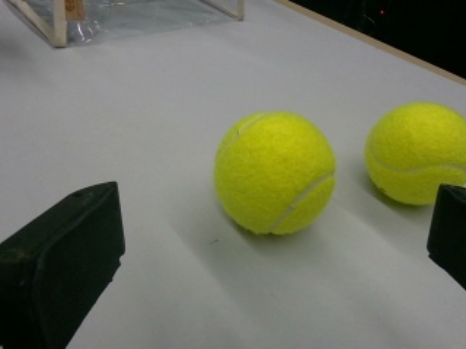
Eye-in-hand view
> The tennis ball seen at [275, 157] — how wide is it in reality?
Approximately 5.9cm.
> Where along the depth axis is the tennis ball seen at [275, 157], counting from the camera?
I'd estimate 14.4cm.
